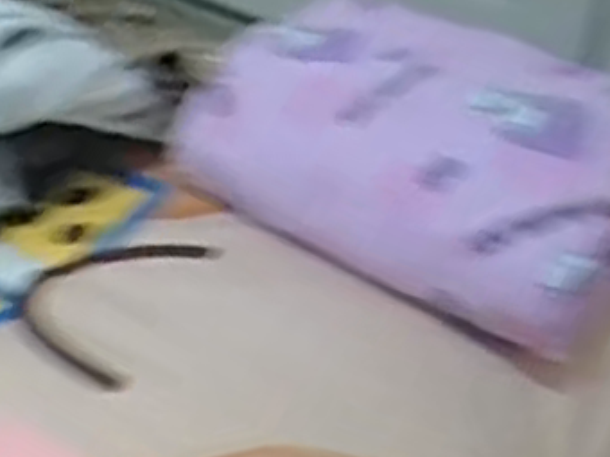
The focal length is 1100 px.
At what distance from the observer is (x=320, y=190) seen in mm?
698

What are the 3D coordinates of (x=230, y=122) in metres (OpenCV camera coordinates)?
(-0.051, -0.072, 0.746)

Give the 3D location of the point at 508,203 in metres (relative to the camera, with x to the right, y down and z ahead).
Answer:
(0.117, -0.014, 0.635)

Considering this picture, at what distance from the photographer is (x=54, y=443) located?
584 millimetres

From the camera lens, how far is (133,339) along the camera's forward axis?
639 millimetres

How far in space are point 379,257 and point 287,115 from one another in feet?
0.39

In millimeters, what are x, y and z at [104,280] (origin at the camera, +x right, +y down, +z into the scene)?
(-129, 34, 705)

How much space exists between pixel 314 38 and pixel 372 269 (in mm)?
195

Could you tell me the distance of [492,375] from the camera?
2.157 feet

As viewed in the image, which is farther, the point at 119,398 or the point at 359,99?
the point at 359,99

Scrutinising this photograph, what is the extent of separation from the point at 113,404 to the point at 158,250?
15.1 centimetres

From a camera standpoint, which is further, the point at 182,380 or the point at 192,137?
the point at 192,137

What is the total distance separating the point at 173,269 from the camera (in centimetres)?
71.6

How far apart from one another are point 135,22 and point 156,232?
163mm

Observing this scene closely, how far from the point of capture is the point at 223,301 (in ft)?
2.23

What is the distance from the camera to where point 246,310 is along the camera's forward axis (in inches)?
26.51

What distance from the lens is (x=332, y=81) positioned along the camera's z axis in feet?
2.44

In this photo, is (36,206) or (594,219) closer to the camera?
(594,219)

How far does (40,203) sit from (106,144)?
0.203 ft

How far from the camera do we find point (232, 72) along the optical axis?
2.486 feet

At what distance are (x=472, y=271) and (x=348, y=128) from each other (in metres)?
0.13
